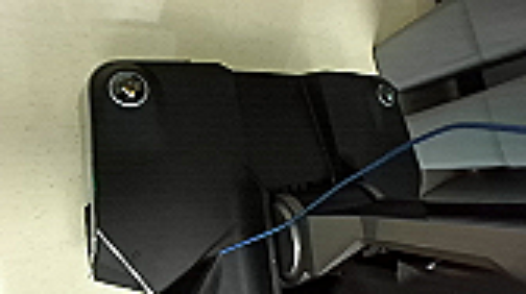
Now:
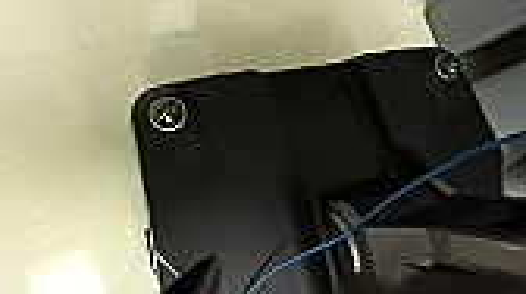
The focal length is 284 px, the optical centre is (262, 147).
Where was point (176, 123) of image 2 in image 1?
[138, 98]
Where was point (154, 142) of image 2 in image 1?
[110, 114]
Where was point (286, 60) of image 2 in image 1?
[248, 64]
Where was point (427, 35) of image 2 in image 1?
[372, 69]
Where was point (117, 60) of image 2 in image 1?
[73, 32]
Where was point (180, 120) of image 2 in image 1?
[141, 95]
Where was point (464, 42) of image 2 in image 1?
[403, 79]
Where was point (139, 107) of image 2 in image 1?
[98, 76]
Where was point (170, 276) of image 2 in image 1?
[107, 253]
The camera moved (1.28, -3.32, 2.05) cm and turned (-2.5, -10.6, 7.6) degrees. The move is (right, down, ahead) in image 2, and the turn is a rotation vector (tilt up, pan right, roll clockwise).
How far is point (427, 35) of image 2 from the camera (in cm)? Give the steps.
In image 1: (372, 69)
Lens distortion: small
With the camera's turn undone = (372, 69) rotated by (2.5, 10.6, -7.6) degrees = (426, 28)
Disparity in y = 28 - 35 = -7 px, too small to triangulate
Depth ≈ 97.0 cm
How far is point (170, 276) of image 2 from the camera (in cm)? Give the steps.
In image 1: (107, 253)
Lens distortion: small
With the camera's turn undone = (107, 253) rotated by (2.5, 10.6, -7.6) degrees = (184, 246)
Disparity in y = 246 - 276 = -30 px
Pixels from centre = 246 - 147 = 99 px
Depth = (focal length * move down - pixels from centre * move ahead) / disparity = (284 * (-3.32) - 99 * 2.05) / (-30) = (-942.88 - 202.95) / (-30) = -1145.83 / (-30) = 38.2 cm
